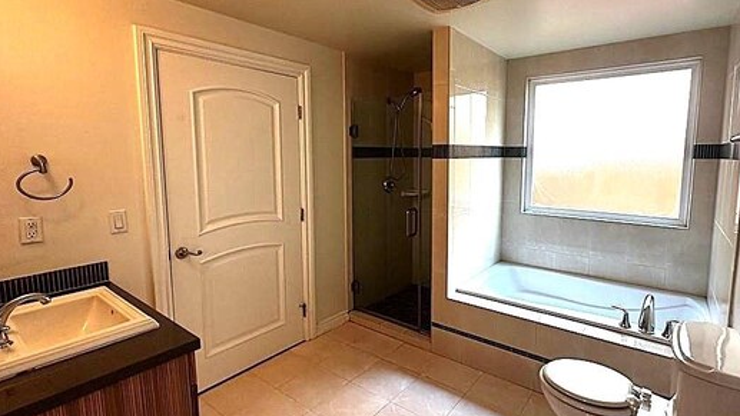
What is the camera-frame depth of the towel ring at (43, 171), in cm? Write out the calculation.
Edges: (28, 160), (72, 189)
True size parallel to the image plane ≈ 21.6 cm
Size in the image = √((72 − 28)² + (189 − 160)²) = 53 px
Focal length ≈ 380 px
Distance = focal length × true size ÷ size in the image = 380 × 21.6 ÷ 53 = 154.9 cm
